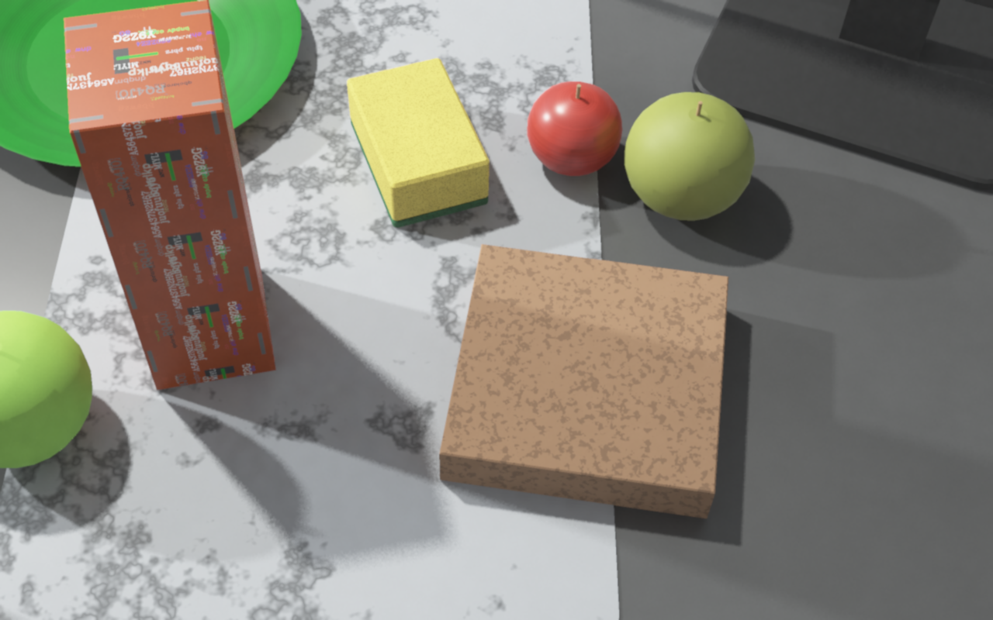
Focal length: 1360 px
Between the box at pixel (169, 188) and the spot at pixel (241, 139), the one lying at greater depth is the spot at pixel (241, 139).
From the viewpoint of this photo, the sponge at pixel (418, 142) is 0.827 m away.
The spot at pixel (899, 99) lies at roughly 0.901 m from the camera.
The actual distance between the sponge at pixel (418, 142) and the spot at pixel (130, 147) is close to 0.248 m.
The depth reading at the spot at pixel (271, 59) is 0.900 m.
